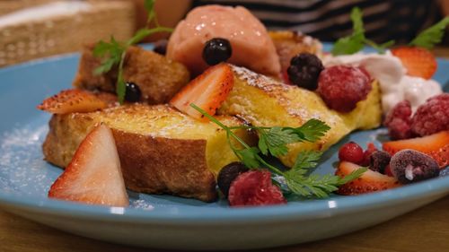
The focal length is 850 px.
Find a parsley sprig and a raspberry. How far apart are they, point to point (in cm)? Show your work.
Parsley sprig: pixel (278, 149), depth ~ 32.6 cm
Raspberry: pixel (343, 87), depth ~ 38.1 cm
Difference in the image plane ~ 4.2 cm
Depth difference = 38.1 - 32.6 = 5.5 cm
Distance = sqrt(difference in the image plane**2 + depth difference**2) = sqrt(4.2**2 + 5.5**2) = 6.9 cm
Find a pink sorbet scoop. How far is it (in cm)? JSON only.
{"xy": [227, 29], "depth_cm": 38.5}
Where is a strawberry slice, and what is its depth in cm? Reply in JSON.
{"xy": [93, 172], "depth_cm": 32.0}
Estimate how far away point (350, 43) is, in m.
0.44
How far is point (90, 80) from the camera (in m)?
0.41
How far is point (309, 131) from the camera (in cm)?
32.9
